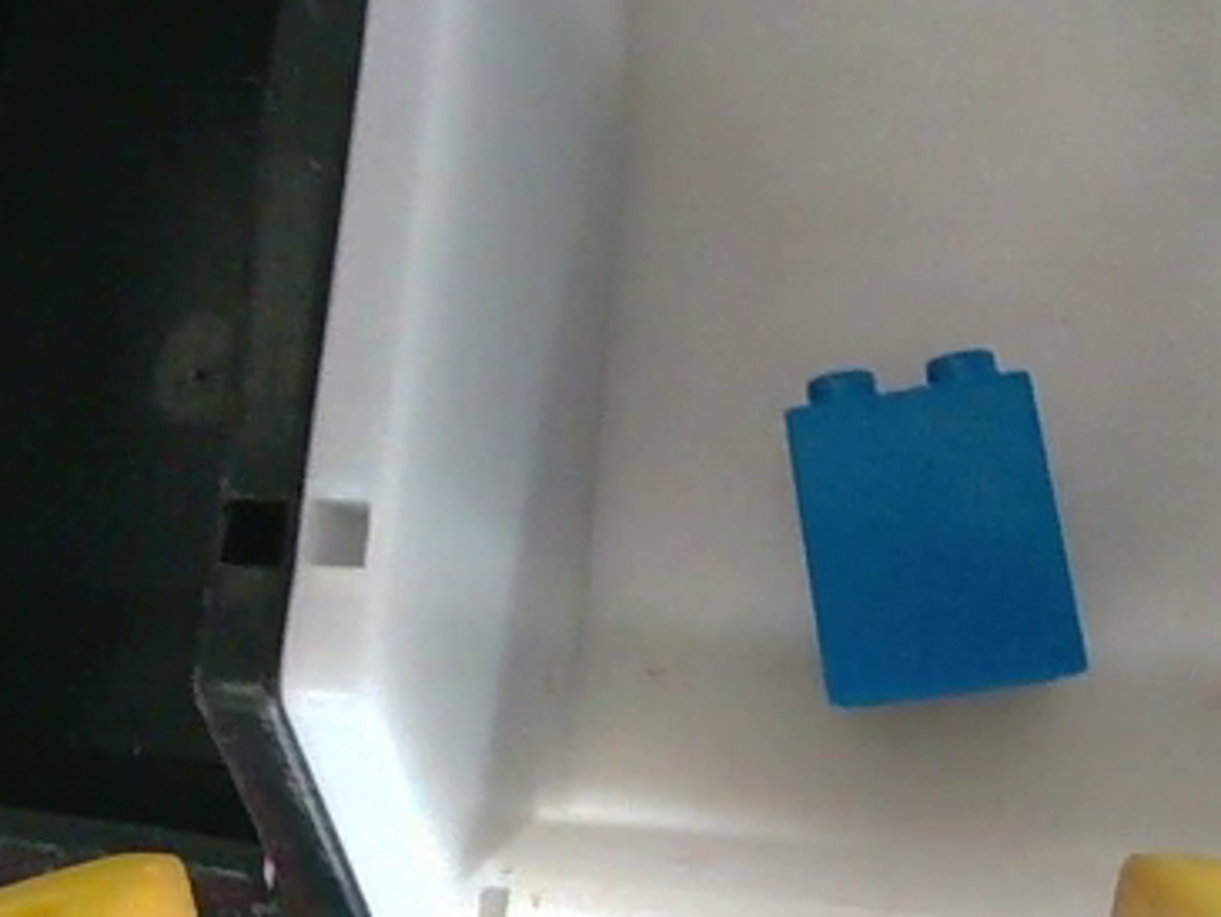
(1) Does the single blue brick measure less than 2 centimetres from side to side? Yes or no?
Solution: No
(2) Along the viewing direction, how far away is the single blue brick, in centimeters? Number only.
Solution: 16
